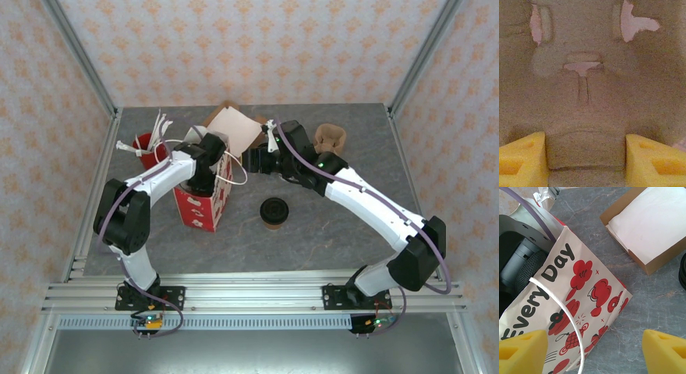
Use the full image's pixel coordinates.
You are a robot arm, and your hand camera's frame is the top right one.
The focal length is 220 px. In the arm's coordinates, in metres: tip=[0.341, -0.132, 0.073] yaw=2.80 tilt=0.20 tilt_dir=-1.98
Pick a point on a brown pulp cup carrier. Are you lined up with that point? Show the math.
Brown pulp cup carrier: pixel (580, 41)
Where the gripper would land: (586, 144)
Offset right in the image ≈ -0.002 m
Offset up in the image ≈ 0.039 m
Image right, in the arm's axes = (cos(yaw), sin(yaw)) = (cos(2.80), sin(2.80)) = (-0.942, 0.335)
Image up, in the arm's axes = (-sin(yaw), cos(yaw)) = (-0.335, -0.942)
Move = offset right · image right + offset up · image up = -0.002 · (-0.942, 0.335) + 0.039 · (-0.335, -0.942) = (-0.011, -0.037) m
New position = tip + move = (0.341, -0.132) + (-0.011, -0.037) = (0.330, -0.169) m
Length of the move = √((-0.011)² + (-0.037)²) = 0.039 m
Lined up (within 0.02 m)? 0.039 ≥ 0.02, so no
